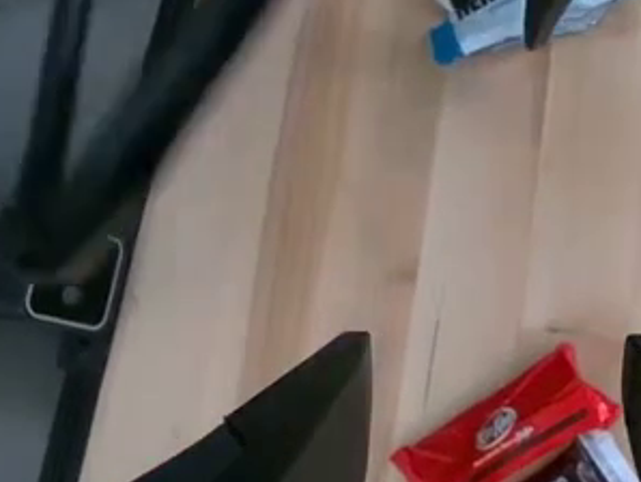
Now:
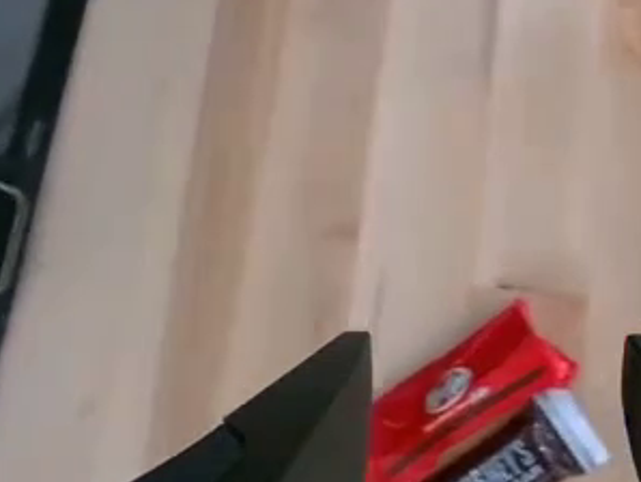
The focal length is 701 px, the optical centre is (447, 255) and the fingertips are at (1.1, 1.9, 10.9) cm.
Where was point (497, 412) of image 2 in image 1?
[543, 450]
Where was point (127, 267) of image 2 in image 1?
[211, 308]
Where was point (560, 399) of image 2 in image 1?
[602, 440]
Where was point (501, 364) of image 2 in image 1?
[547, 405]
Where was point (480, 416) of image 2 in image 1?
[526, 454]
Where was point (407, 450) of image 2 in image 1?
out of view
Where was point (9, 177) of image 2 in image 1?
[111, 227]
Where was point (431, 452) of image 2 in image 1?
out of view
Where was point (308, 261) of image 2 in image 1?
[369, 300]
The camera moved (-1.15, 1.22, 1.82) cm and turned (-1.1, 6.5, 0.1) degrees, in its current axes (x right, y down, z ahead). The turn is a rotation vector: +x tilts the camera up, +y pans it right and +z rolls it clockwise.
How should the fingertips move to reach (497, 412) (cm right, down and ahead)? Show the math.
Match in image 1: (543, 450)
Lens distortion: small
With the camera's turn undone = (543, 450) rotated by (1.1, -6.5, -0.1) degrees = (463, 434)
Parallax in x = 463 - 497 = -34 px
Pixels from centre = 463 - 447 = 16 px
Depth = (focal length · move right - pixels from centre · move ahead) / parallax = (701 · (-1.15) - 16 · 1.82) / (-34) = (-806.15 - 29.12) / (-34) = -835.27 / (-34) = 24.6 cm
Right of the camera = (x - centre x) · depth / focal length = (497 - 447) · 24.6 / 701 = 1.8 cm
Down from the camera = (y - centre y) · depth / focal length = (412 - 255) · 24.6 / 701 = 5.5 cm
From the fingertips = (right, down, depth) - fingertips = (1.8, 5.5, 24.6) - (1.1, 1.9, 10.9) = (0.7, 3.6, 13.7) cm
Between the fingers? no
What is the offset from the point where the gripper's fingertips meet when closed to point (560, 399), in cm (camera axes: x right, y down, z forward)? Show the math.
Match in image 1: (602, 440)
Lens distortion: small
With the camera's turn undone = (602, 440) rotated by (1.1, -6.5, -0.1) degrees = (520, 422)
Parallax in x = 520 - 560 = -40 px
Pixels from centre = 520 - 447 = 73 px
Depth = (focal length · move right - pixels from centre · move ahead) / parallax = (701 · (-1.15) - 73 · 1.82) / (-40) = (-806.15 - 132.86) / (-40) = -939.01 / (-40) = 23.5 cm
Right of the camera = (x - centre x) · depth / focal length = (560 - 447) · 23.5 / 701 = 3.8 cm
Down from the camera = (y - centre y) · depth / focal length = (399 - 255) · 23.5 / 701 = 4.8 cm
From the fingertips = (right, down, depth) - fingertips = (3.8, 4.8, 23.5) - (1.1, 1.9, 10.9) = (2.7, 2.9, 12.6) cm
Between the fingers? no
